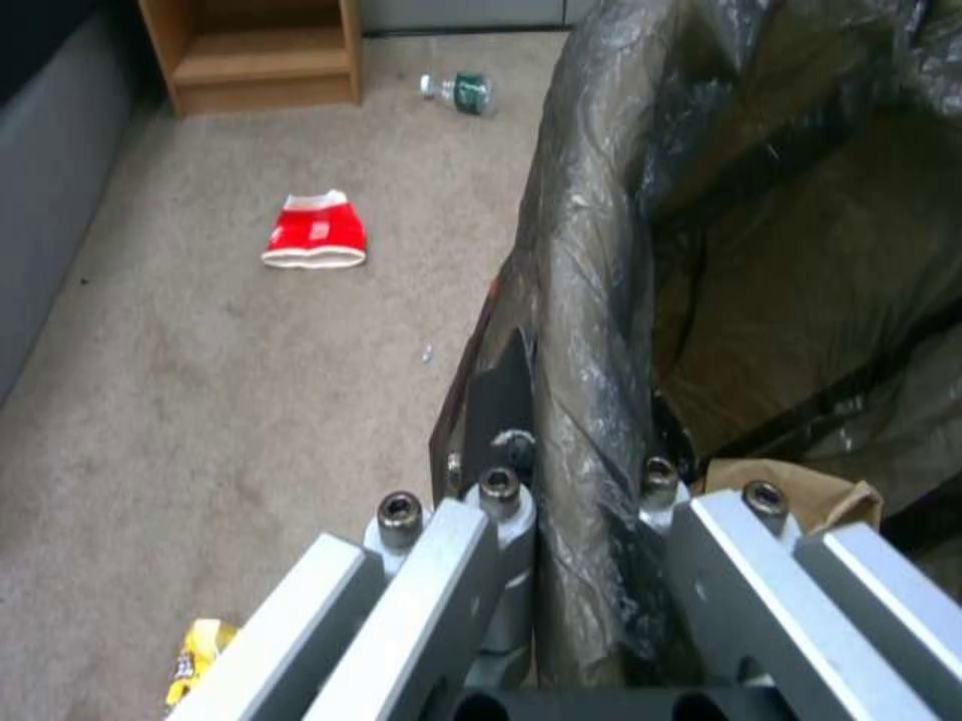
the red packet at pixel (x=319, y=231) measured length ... 14 cm
